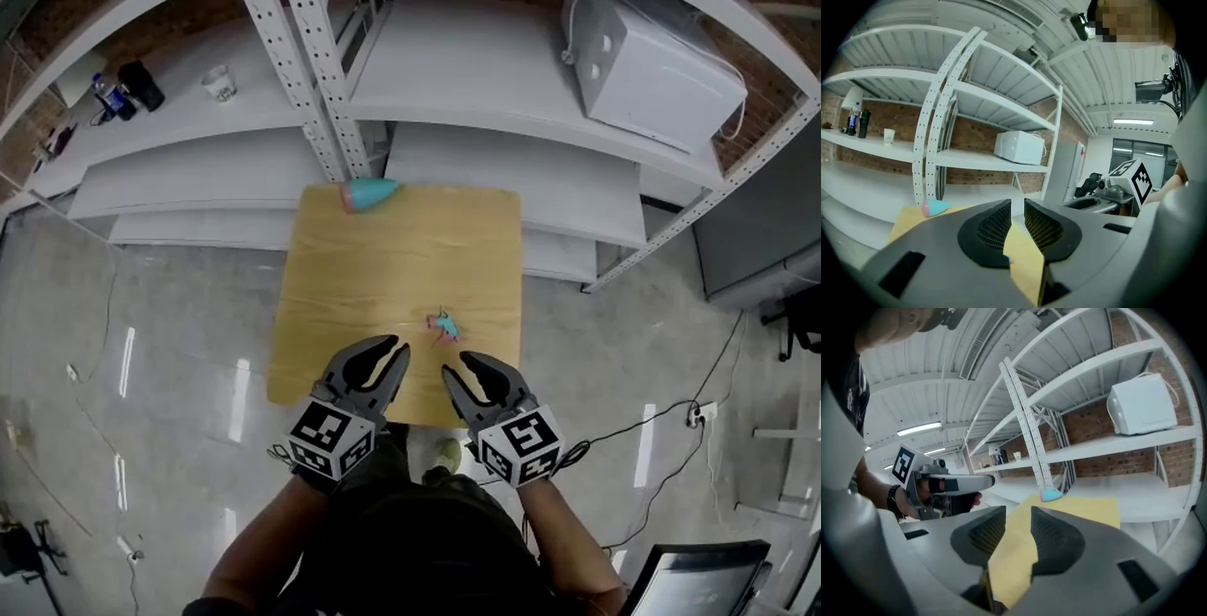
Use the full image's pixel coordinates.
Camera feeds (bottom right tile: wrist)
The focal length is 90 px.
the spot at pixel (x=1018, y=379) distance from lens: 573 millimeters
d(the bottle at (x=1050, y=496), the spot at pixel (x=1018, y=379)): 899 millimeters
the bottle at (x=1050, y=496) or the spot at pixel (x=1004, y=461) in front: the bottle at (x=1050, y=496)
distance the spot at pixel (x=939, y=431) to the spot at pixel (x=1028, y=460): 3826 millimeters
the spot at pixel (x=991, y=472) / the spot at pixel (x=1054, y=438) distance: 2107 millimeters
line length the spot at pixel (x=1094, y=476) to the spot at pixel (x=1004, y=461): 1157 millimeters
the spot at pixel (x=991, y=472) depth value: 2720 millimeters
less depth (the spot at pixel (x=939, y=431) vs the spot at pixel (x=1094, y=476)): the spot at pixel (x=1094, y=476)
